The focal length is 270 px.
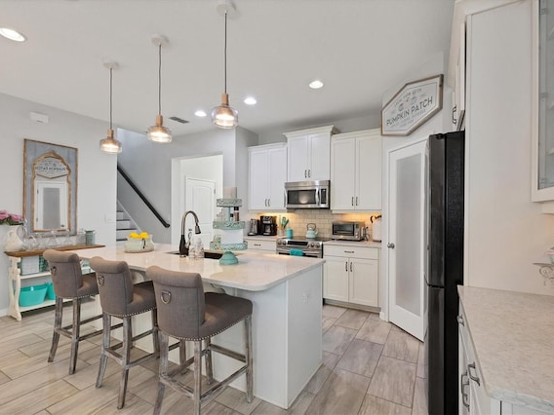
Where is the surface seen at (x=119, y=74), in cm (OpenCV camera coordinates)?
(-169, -143, 297)

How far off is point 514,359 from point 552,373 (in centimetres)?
8

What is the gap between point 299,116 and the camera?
4219mm

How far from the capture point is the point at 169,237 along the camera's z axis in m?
5.43

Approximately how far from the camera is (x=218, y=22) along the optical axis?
2.11m

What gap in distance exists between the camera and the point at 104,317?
210 centimetres

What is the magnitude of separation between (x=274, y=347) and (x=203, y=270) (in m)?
0.74

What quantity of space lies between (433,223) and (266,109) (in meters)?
2.99

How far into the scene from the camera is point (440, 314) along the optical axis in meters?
1.60

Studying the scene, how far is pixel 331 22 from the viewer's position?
209 cm

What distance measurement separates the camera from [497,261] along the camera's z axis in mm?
1424

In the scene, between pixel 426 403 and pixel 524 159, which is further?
pixel 426 403

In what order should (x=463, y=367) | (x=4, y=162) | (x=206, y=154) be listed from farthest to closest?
(x=206, y=154)
(x=4, y=162)
(x=463, y=367)

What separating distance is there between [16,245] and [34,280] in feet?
1.85

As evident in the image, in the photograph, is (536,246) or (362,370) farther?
(362,370)

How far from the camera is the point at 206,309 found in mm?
1777

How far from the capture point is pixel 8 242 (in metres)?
3.49

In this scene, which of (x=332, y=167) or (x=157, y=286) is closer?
(x=157, y=286)

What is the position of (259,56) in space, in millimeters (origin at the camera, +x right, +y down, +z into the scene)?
(-156, -1436, 2556)

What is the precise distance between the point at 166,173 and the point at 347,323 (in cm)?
430

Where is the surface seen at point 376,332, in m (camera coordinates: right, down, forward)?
(1.13, 1.41, 2.99)

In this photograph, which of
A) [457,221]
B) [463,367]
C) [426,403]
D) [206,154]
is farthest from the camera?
[206,154]

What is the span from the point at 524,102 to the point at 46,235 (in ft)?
17.2
